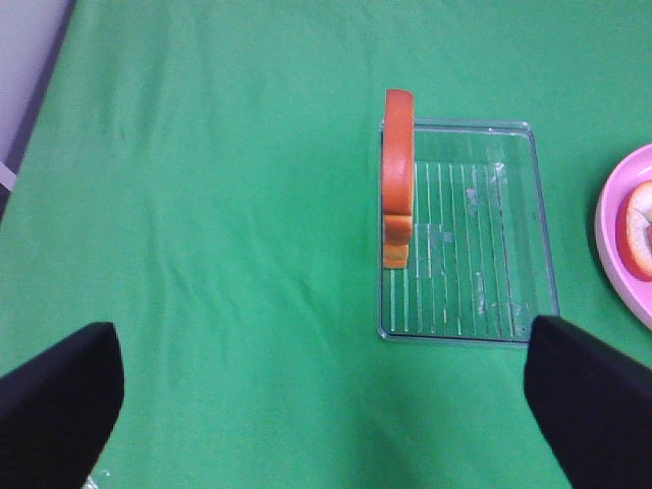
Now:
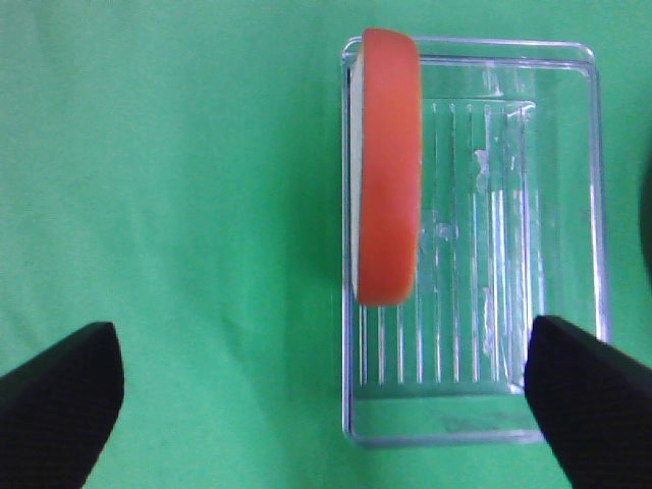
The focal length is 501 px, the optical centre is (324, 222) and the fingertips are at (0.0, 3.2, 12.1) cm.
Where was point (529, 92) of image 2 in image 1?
[497, 155]
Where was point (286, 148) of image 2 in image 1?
[344, 187]
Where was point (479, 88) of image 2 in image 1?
[466, 152]
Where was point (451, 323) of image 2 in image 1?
[455, 294]
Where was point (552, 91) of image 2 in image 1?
[510, 152]
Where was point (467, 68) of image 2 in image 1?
[456, 134]
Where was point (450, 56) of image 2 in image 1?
[445, 126]
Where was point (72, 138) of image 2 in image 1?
[219, 174]
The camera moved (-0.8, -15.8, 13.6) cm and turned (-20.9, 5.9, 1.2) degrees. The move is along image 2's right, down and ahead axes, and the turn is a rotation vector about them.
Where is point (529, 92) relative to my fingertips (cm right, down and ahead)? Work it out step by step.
Match in image 1: (497, 155)
Lens distortion: small
With the camera's turn undone = (497, 155) rotated by (20.9, -5.9, -1.2) degrees = (455, -48)
Shift in y = -48 − 92 = -140 px
Pixels from centre = -48 − 222 = -270 px
Depth = (focal length × move down − pixels from centre × move ahead) / shift = (501 × (-15.8) − (-270) × 13.6) / (-140) = (-7915.8 − (-3672)) / (-140) = -4243.8 / (-140) = 30.3 cm
Right of the camera ≈ 12.3 cm
Down from the camera ≈ -7.8 cm
From the fingertips = (right, down, depth) − fingertips = (12.3, -7.8, 30.3) − (0.0, 3.2, 12.1) = (12.3, -11.0, 18.2) cm
Between the fingers? no
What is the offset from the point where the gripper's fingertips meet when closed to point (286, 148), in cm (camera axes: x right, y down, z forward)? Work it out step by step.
Match in image 1: (344, 187)
Lens distortion: small
With the camera's turn undone = (344, 187) rotated by (20.9, -5.9, -1.2) degrees = (288, -11)
Shift in y = -11 − 148 = -159 px
Pixels from centre = -11 − 222 = -233 px
Depth = (focal length × move down − pixels from centre × move ahead) / shift = (501 × (-15.8) − (-233) × 13.6) / (-159) = (-7915.8 − (-3168.8)) / (-159) = -4747 / (-159) = 29.9 cm
Right of the camera = (x − centre x) × depth / focal length = (286 − 324) × 29.9 / 501 = -2.3 cm
Down from the camera = (y − centre y) × depth / focal length = (148 − 222) × 29.9 / 501 = -4.4 cm
From the fingertips = (right, down, depth) − fingertips = (-2.3, -4.4, 29.9) − (0.0, 3.2, 12.1) = (-2.3, -7.6, 17.8) cm
Between the fingers? no
